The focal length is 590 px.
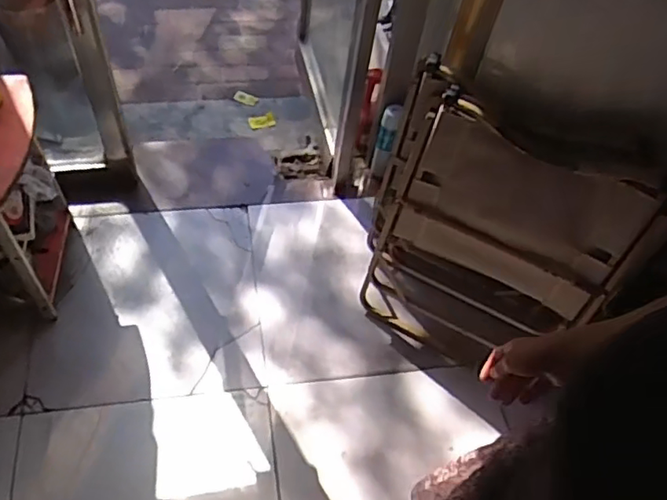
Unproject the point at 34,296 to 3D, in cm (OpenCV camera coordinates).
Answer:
(-75.3, 11.7, 145.6)

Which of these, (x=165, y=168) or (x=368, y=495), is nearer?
(x=368, y=495)

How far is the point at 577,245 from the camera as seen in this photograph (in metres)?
1.261

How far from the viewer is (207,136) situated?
2.029m

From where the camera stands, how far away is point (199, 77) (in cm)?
229.1

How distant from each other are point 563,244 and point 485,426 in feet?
1.687

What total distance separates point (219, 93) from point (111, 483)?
148.0 centimetres

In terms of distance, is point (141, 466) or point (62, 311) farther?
point (62, 311)

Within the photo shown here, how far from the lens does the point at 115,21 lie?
2.409 meters

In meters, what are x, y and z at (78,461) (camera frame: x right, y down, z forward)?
(-0.593, 0.492, 1.353)

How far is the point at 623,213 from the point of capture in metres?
1.190

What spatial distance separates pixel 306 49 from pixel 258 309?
106.3cm

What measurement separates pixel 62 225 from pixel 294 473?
920 millimetres

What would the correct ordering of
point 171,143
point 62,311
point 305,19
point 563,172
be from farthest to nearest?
point 305,19 → point 171,143 → point 62,311 → point 563,172

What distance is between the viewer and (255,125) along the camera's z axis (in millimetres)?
2153

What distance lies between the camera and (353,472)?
1.416 m

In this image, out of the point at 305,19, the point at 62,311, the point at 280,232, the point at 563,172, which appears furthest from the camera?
the point at 305,19

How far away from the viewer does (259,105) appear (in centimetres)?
219.8

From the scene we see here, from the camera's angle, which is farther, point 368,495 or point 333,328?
point 333,328

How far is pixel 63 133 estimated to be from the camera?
2.030 m

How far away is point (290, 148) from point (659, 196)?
3.996ft

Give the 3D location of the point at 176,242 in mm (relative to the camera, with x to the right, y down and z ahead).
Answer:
(-460, -23, 1709)

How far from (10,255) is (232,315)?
56.0 centimetres
